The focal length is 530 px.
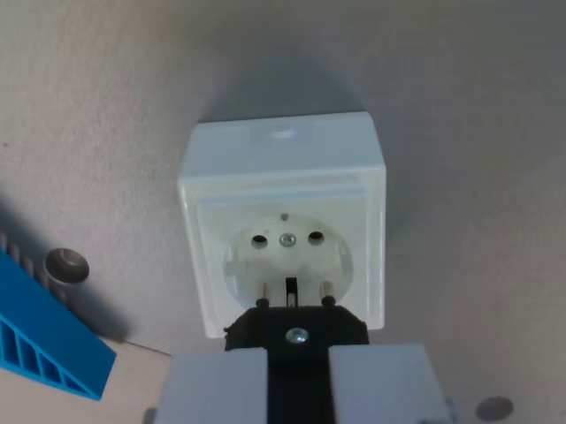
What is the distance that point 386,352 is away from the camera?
0.346 ft

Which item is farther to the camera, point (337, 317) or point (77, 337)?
point (77, 337)

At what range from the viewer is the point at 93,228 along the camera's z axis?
0.218 meters

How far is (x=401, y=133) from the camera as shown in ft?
0.644

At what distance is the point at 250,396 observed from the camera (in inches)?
3.84

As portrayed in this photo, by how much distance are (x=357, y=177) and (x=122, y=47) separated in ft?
0.302

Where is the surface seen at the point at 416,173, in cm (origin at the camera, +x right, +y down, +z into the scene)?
(5.0, -1.6, 20.4)

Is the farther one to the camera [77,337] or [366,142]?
[77,337]

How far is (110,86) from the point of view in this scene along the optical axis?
0.190 metres

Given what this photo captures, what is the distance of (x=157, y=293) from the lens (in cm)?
23.3

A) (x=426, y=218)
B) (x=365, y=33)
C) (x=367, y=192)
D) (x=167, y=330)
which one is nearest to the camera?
(x=367, y=192)

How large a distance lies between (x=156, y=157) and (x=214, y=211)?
55 mm

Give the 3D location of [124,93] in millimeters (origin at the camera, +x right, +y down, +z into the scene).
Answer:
(-56, -43, 191)

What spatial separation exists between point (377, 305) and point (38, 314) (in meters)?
0.132

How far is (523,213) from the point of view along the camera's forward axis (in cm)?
21.2

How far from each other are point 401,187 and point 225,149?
72 millimetres

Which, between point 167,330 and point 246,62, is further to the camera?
point 167,330

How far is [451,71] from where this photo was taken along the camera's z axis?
0.186 metres

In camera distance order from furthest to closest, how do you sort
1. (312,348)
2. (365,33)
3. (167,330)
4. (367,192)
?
1. (167,330)
2. (365,33)
3. (367,192)
4. (312,348)

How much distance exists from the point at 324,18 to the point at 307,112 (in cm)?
3.2

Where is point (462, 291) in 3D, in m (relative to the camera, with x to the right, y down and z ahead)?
(0.075, 0.032, 0.230)

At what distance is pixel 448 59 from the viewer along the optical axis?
184 millimetres

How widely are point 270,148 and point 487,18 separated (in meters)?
0.082
